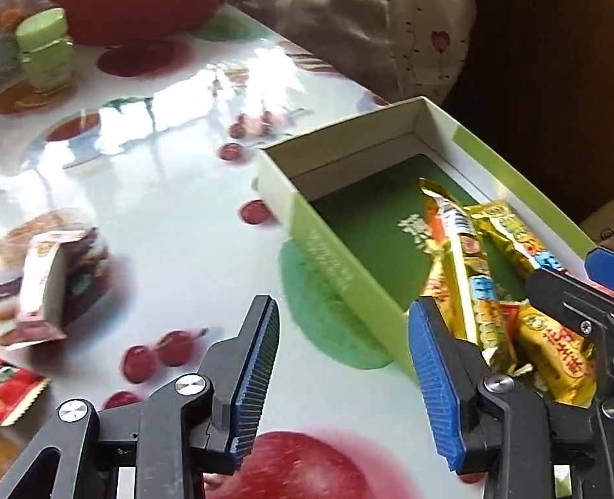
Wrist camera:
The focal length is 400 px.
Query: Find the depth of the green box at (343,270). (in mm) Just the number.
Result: 198
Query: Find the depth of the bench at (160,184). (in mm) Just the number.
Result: 247
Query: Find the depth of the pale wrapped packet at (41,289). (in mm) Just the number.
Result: 171
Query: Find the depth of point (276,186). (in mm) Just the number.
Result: 223
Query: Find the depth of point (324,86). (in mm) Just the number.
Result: 338
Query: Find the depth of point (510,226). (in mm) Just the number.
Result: 231
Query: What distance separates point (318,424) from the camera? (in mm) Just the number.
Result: 176
